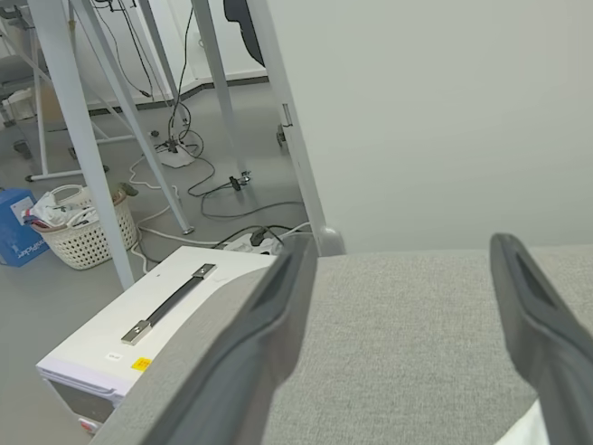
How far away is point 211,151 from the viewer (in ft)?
6.74

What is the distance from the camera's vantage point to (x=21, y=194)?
152.8 centimetres

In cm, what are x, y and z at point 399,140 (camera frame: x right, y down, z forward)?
(14.3, -11.5, 60.3)

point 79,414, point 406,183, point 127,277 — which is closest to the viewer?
point 406,183

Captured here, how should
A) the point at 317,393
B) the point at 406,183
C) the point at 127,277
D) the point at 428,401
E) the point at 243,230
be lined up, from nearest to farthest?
the point at 428,401, the point at 317,393, the point at 406,183, the point at 127,277, the point at 243,230

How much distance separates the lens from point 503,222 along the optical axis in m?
0.60

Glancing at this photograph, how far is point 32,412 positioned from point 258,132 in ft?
4.89

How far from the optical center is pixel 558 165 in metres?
0.53

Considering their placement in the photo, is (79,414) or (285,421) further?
(79,414)

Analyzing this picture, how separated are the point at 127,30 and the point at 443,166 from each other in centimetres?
257.5

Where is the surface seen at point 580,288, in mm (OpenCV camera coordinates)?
(222, 52, 311)

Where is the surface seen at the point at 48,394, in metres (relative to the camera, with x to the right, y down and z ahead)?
(-0.496, 0.350, 0.988)

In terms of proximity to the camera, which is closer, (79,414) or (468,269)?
(468,269)

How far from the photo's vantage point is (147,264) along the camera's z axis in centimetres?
133.3

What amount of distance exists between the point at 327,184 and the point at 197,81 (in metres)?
2.59

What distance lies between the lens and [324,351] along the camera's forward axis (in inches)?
13.34

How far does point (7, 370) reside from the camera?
3.618 feet

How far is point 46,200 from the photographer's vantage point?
1.50 m

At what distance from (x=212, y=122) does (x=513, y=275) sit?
8.248ft

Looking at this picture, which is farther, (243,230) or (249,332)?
(243,230)

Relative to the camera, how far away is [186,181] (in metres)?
1.82

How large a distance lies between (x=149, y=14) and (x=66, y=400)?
202.8cm

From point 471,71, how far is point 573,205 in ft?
0.77
